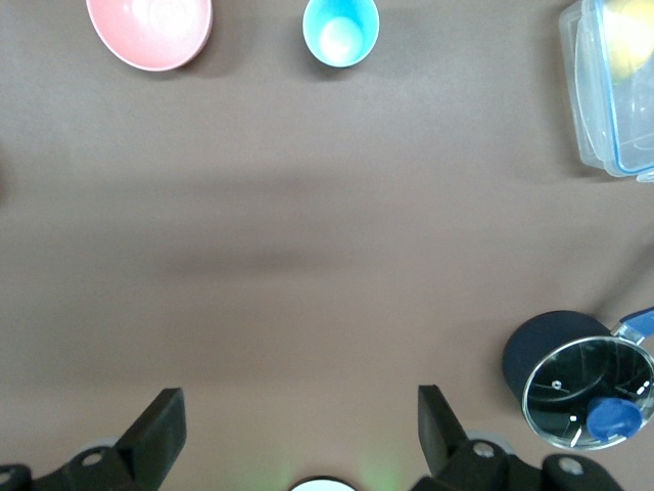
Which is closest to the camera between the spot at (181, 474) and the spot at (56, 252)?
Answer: The spot at (56, 252).
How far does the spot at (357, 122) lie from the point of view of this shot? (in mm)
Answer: About 496 millimeters.
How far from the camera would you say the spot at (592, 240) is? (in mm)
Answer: About 527 millimeters.
